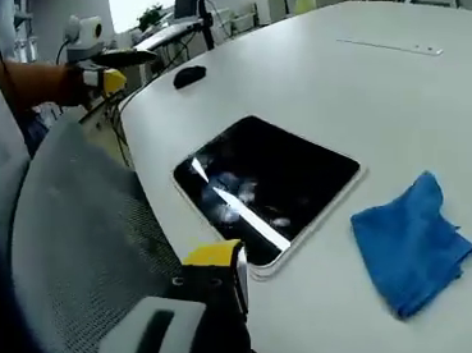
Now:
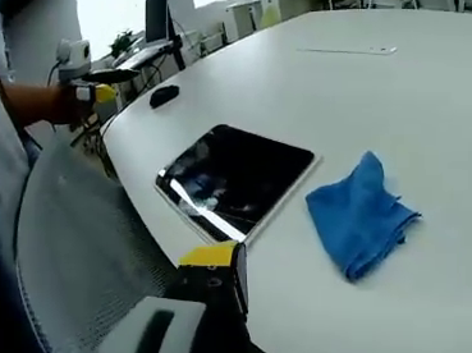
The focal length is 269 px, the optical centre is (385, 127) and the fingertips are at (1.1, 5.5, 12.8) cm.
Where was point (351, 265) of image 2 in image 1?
[405, 303]
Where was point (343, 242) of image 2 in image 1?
[395, 276]
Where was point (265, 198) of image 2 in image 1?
[302, 213]
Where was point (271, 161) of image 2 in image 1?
[309, 167]
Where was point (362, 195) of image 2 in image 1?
[420, 226]
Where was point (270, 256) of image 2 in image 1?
[306, 279]
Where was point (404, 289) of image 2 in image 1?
[460, 331]
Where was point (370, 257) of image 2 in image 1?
[426, 295]
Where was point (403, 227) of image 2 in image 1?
[462, 262]
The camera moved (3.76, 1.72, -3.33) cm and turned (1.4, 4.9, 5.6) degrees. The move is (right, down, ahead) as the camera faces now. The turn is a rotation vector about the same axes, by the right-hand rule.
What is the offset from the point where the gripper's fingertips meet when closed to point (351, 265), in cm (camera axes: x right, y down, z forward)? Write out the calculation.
In image 1: (405, 303)
Lens distortion: too large to triangulate
Depth ~ 18.9 cm
Right of the camera ~ -2.6 cm
Down from the camera ~ 10.8 cm
Offset = (right, down, depth) - fingertips = (-2.6, 10.8, 18.9) - (1.1, 5.5, 12.8) = (-3.7, 5.3, 6.1) cm
Between the fingers? no
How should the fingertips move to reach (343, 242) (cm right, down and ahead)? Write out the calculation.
In image 1: (395, 276)
Lens distortion: too large to triangulate
Depth ~ 20.5 cm
Right of the camera ~ -3.4 cm
Down from the camera ~ 9.5 cm
Offset = (right, down, depth) - fingertips = (-3.4, 9.5, 20.5) - (1.1, 5.5, 12.8) = (-4.5, 4.0, 7.7) cm
Between the fingers? no
